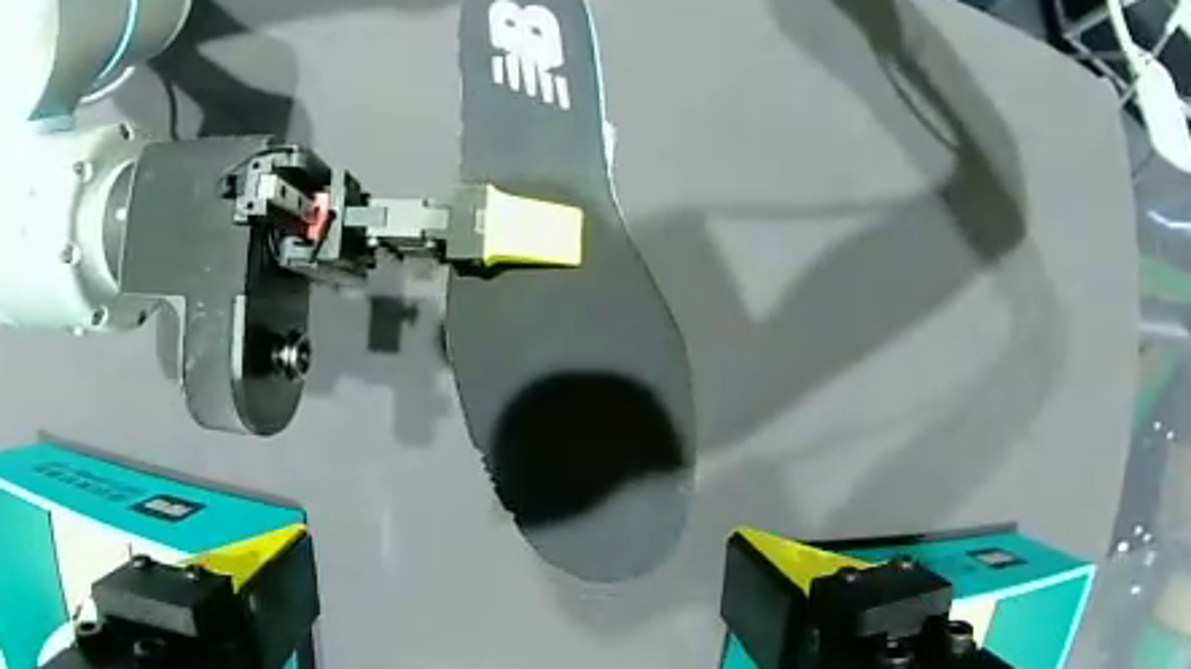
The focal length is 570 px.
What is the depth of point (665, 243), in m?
0.47
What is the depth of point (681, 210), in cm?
46.7
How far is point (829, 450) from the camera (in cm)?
46.5
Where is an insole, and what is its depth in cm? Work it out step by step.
Position in the image: (571, 310)
Opposite edges: (445, 309), (642, 253)
Apparent size = √((642 − 445)² + (309 − 253)²) = 205 px
Real size ≈ 7.7 cm
Depth = focal length × real size / apparent size = 570 × 7.7 / 205 = 21.4 cm
